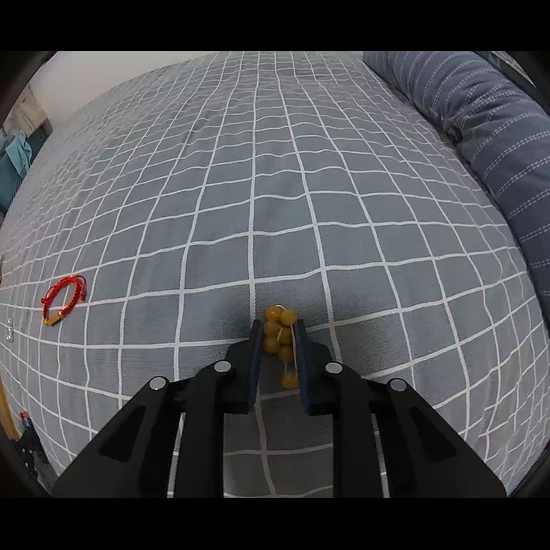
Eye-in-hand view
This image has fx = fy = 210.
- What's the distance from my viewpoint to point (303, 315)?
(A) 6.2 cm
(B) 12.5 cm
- B
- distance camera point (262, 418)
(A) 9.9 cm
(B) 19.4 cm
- A
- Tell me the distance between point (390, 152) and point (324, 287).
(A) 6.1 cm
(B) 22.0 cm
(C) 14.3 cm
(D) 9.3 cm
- B
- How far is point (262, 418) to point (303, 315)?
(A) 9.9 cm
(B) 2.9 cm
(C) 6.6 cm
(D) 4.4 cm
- C
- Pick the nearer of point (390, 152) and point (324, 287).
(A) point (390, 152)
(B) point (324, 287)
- B
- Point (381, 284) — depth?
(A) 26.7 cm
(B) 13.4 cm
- B
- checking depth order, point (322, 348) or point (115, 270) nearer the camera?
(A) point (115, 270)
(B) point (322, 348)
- B
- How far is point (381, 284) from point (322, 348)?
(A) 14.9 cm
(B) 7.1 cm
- B
